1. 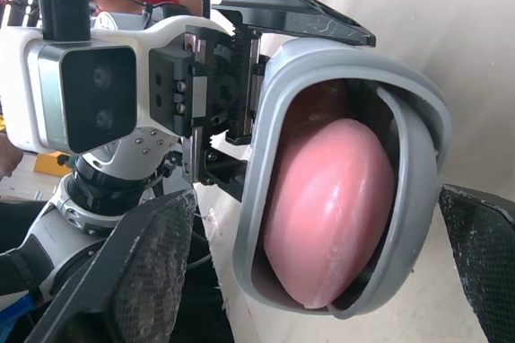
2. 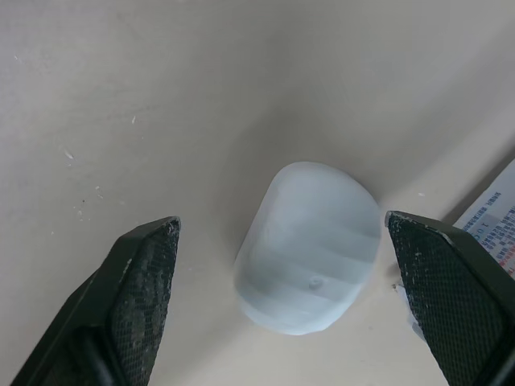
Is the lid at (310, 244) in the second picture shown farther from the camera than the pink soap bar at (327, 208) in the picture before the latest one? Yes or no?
Yes.
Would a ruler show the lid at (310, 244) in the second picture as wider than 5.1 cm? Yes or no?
No.
